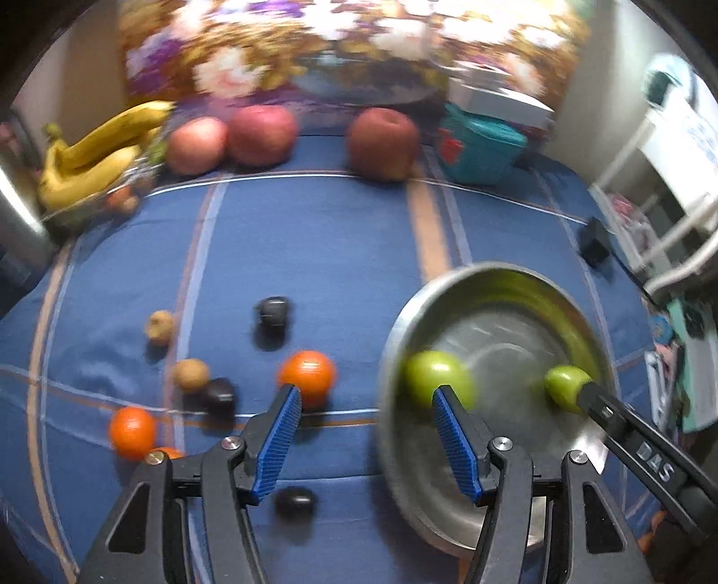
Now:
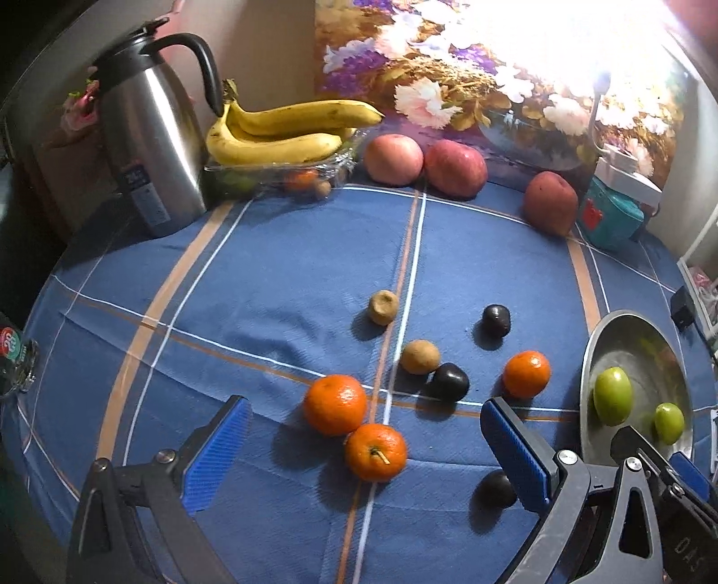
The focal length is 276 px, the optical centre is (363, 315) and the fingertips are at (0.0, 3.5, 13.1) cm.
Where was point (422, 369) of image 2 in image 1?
[189, 389]
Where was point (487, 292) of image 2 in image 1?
[279, 277]
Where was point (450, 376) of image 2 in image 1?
[211, 394]
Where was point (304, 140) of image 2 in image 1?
[103, 165]
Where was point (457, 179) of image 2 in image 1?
[254, 149]
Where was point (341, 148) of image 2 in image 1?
[136, 158]
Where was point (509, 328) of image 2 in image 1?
[287, 323]
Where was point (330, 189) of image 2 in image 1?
[137, 202]
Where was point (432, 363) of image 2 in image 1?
[193, 383]
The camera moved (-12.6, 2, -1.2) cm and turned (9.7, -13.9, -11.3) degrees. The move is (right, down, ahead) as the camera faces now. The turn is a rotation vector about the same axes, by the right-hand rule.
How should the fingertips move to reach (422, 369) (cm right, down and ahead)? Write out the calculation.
In image 1: (189, 389)
Lens distortion: too large to triangulate
Depth ≈ 18.0 cm
Right of the camera ≈ 4.0 cm
Down from the camera ≈ 3.6 cm
From the fingertips = (right, down, depth) - fingertips = (4.0, 3.6, 18.0) - (0.0, 3.5, 13.1) = (4.0, 0.1, 4.9) cm
Between the fingers? no
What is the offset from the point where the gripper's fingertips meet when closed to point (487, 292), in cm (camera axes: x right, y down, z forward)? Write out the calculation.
In image 1: (279, 277)
Lens distortion: too large to triangulate
Depth ≈ 23.2 cm
Right of the camera ≈ 11.3 cm
Down from the camera ≈ -2.1 cm
From the fingertips = (right, down, depth) - fingertips = (11.3, -2.1, 23.2) - (0.0, 3.5, 13.1) = (11.3, -5.6, 10.1) cm
Between the fingers? no
